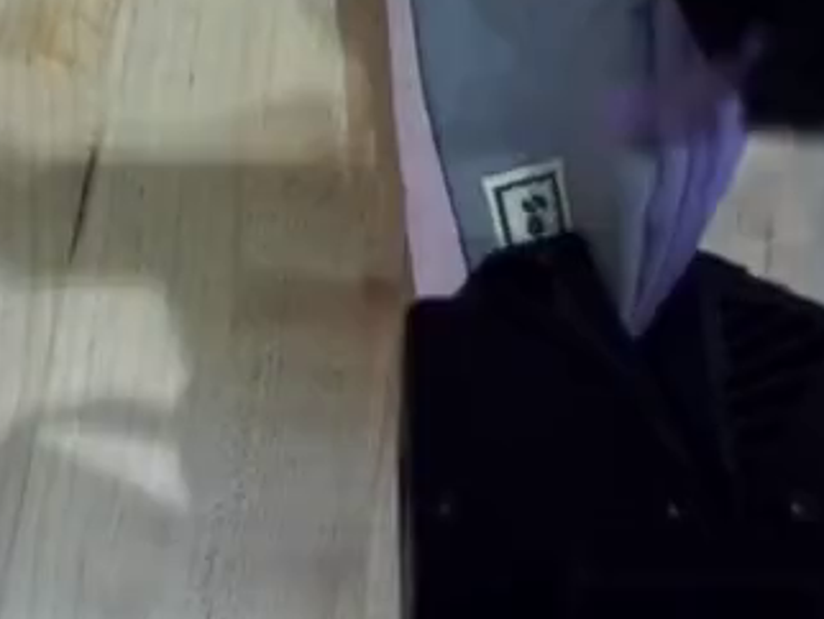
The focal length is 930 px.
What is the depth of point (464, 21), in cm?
20.5
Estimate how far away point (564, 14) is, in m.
0.192
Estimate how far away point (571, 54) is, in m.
0.191
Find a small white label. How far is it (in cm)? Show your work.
Pixel: (523, 203)
Endpoints: (493, 211), (563, 194)
Size in pixels = sqrt((563 - 493)**2 + (211 - 194)**2) = 72 px
True size ~ 1.5 cm
Depth = focal length * true size / size in pixels = 930 * 1.5 / 72 = 19.4 cm
